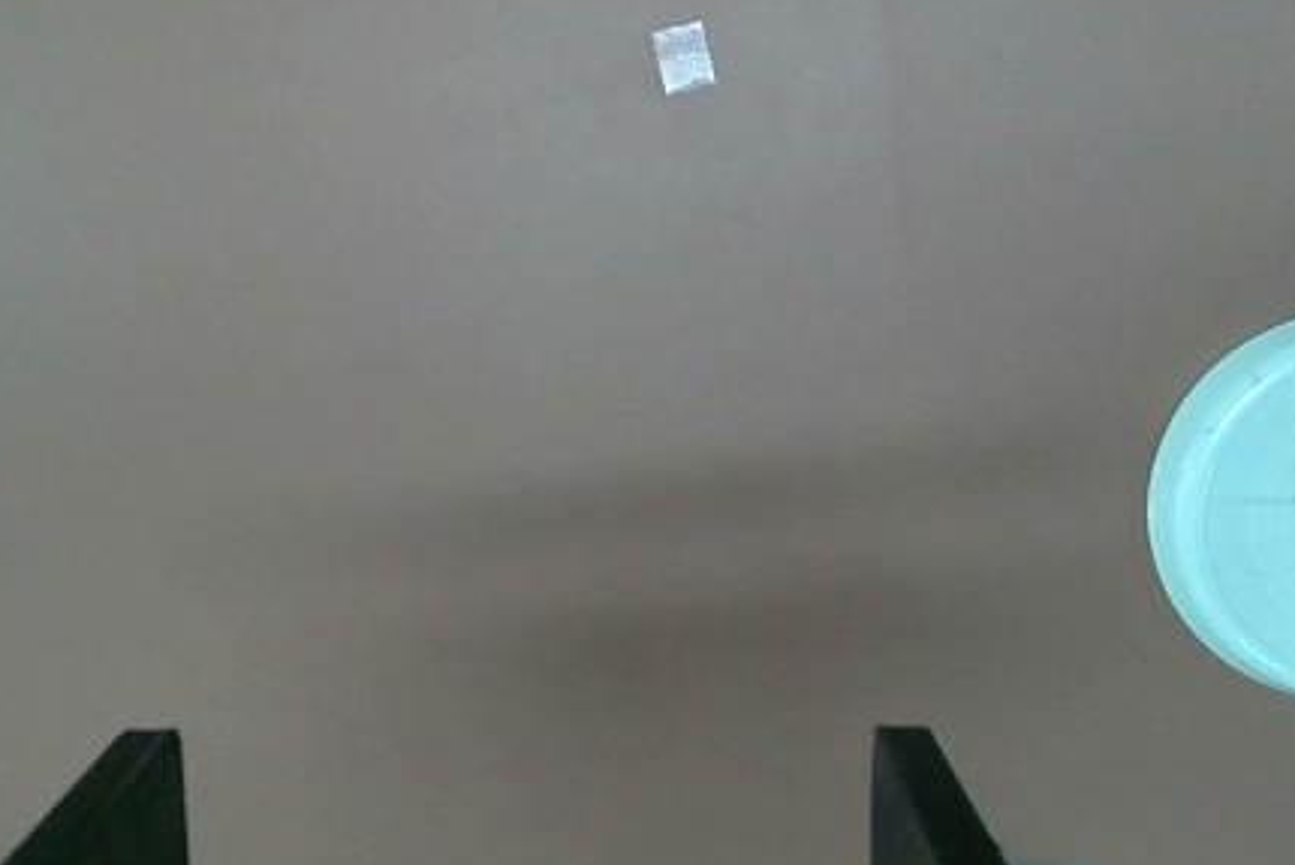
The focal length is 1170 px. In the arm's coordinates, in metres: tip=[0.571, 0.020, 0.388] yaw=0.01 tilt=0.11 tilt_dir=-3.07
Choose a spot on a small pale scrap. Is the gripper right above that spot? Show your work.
Small pale scrap: at (685, 52)
Spot straight below the gripper: (671, 366)
Gap right in the image ≈ 0.007 m
Gap up in the image ≈ 0.146 m
Image right, in the arm's axes = (cos(yaw), sin(yaw)) = (cos(0.01), sin(0.01)) = (1.000, 0.010)
Image up, in the arm's axes = (-sin(yaw), cos(yaw)) = (-0.010, 1.000)
Move = gap right · image right + gap up · image up = 0.007 · (1.000, 0.010) + 0.146 · (-0.010, 1.000) = (0.006, 0.146) m
New position = tip + move = (0.571, 0.020) + (0.006, 0.146) = (0.577, 0.166) m
Distance to move = √(0.006² + 0.146²) = 0.146 m
Lined up (within 0.02 m)? 0.146 ≥ 0.02, so no
